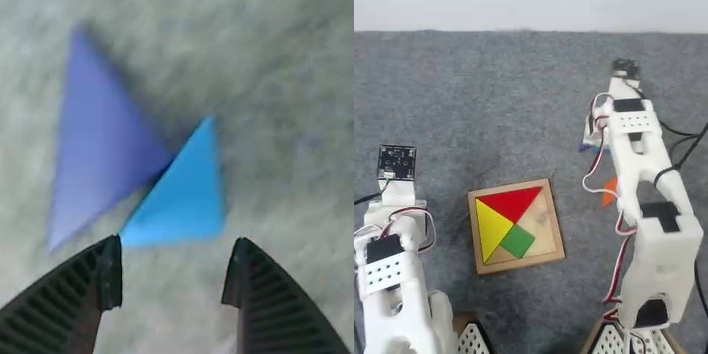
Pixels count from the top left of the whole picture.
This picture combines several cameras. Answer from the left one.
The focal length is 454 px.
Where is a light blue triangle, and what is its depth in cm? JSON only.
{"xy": [182, 196], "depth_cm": 13.6}
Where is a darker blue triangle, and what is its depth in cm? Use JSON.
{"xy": [95, 143], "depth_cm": 13.5}
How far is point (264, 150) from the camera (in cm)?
14.0
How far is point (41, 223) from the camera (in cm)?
15.0
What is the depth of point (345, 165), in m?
0.139
